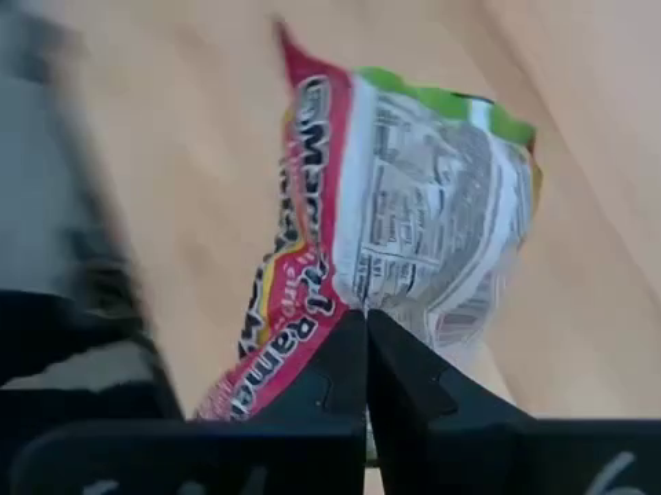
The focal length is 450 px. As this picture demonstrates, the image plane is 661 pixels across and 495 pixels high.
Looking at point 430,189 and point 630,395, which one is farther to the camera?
point 630,395

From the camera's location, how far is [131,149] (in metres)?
0.354

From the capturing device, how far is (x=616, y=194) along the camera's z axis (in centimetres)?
23.8

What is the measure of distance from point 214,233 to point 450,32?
20.7 centimetres

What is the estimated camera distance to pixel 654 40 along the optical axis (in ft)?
0.747

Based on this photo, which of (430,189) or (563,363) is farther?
(563,363)

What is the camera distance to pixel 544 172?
24.9 cm

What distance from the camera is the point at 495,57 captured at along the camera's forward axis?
10.03 inches

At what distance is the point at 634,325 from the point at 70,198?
0.422 metres

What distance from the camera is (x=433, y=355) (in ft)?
0.259

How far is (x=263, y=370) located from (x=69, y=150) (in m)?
0.355

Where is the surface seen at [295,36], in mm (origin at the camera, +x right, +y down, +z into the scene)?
(-24, -142, 298)

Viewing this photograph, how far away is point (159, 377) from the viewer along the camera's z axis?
1.165 ft

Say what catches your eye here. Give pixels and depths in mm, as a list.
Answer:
- crinkly green-and-white plastic noodle packet (419, 219): 116 mm

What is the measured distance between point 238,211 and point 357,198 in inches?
8.71

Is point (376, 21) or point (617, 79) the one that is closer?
point (617, 79)

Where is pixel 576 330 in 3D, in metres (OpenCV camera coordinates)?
(0.137, 0.046, 0.248)

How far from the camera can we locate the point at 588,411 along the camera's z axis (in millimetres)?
248
